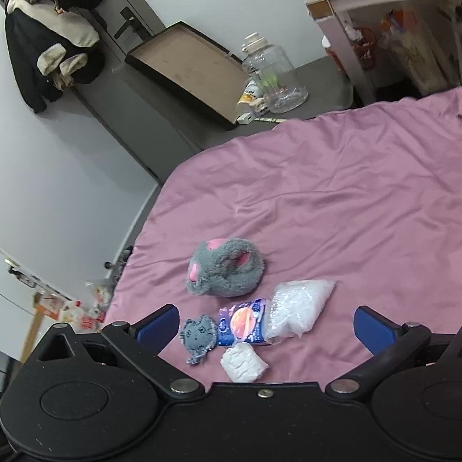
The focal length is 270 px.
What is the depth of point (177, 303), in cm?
40.8
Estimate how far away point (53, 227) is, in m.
1.082
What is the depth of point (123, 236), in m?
1.465
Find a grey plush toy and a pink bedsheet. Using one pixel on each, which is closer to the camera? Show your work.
Grey plush toy: at (224, 268), depth: about 32.5 cm
Pink bedsheet: at (417, 203), depth: about 28.6 cm
Compare the depths: 28.6 < 32.5
Closer to the camera: pink bedsheet
